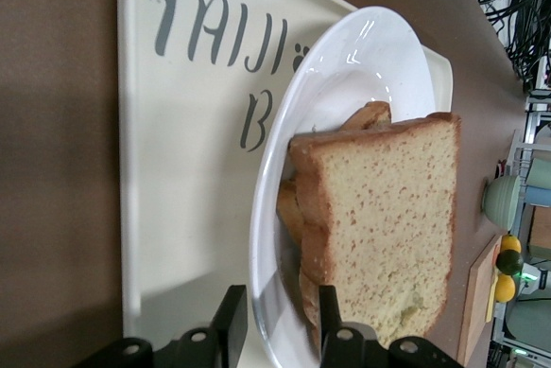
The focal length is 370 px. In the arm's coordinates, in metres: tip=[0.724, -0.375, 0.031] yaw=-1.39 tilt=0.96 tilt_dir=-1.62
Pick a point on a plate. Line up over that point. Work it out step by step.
Plate: at (369, 59)
Spot straight below the gripper: (276, 303)
Error right in the picture: about 0.103 m
Error up in the picture: about 0.107 m
Picture right, in the arm's axes = (cos(yaw), sin(yaw)) = (cos(-1.39), sin(-1.39)) = (0.180, -0.984)
Picture up, in the arm's axes = (-sin(yaw), cos(yaw)) = (0.984, 0.180)
Move = error right * picture right + error up * picture up = 0.103 * (0.180, -0.984) + 0.107 * (0.984, 0.180) = (0.124, -0.082) m
Goal = tip + move = (0.724, -0.375) + (0.124, -0.082) = (0.848, -0.457) m
Distance to move = sqrt(0.124^2 + (-0.082)^2) = 0.149 m
Already lined up (within 0.02 m)? 0.149 >= 0.02, so no
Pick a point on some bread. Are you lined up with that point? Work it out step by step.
Bread: at (376, 187)
Spot straight below the gripper: (276, 303)
Error right in the picture: about 0.053 m
Error up in the picture: about 0.044 m
Picture right, in the arm's axes = (cos(yaw), sin(yaw)) = (cos(-1.39), sin(-1.39)) = (0.180, -0.984)
Picture up, in the arm's axes = (-sin(yaw), cos(yaw)) = (0.984, 0.180)
Move = error right * picture right + error up * picture up = 0.053 * (0.180, -0.984) + 0.044 * (0.984, 0.180) = (0.053, -0.044) m
Goal = tip + move = (0.724, -0.375) + (0.053, -0.044) = (0.777, -0.419) m
Distance to move = sqrt(0.053^2 + (-0.044)^2) = 0.069 m
Lined up (within 0.02 m)? 0.069 >= 0.02, so no
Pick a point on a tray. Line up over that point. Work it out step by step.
Tray: at (219, 24)
Spot straight below the gripper: (276, 303)
Error right in the picture: about 0.008 m (measured in the arm's xy plane; from this camera angle, the point appears left of the landing spot)
Error up in the picture: about 0.122 m
Picture right, in the arm's axes = (cos(yaw), sin(yaw)) = (cos(-1.39), sin(-1.39)) = (0.180, -0.984)
Picture up, in the arm's axes = (-sin(yaw), cos(yaw)) = (0.984, 0.180)
Move = error right * picture right + error up * picture up = 0.008 * (0.180, -0.984) + 0.122 * (0.984, 0.180) = (0.121, 0.014) m
Goal = tip + move = (0.724, -0.375) + (0.121, 0.014) = (0.845, -0.361) m
Distance to move = sqrt(0.121^2 + 0.014^2) = 0.122 m
Already lined up (within 0.02 m)? 0.122 >= 0.02, so no
